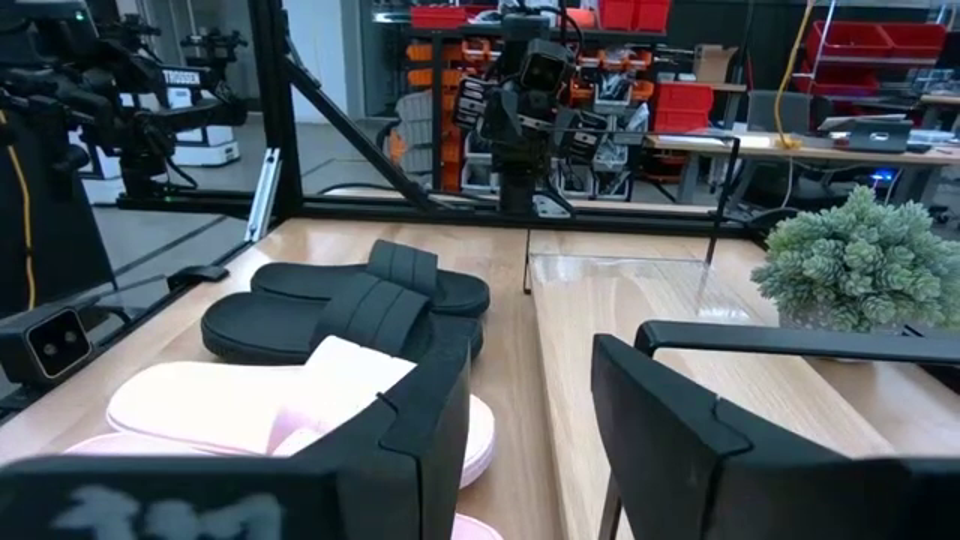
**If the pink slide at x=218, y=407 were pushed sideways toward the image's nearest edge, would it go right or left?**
left

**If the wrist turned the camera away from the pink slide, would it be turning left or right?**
right

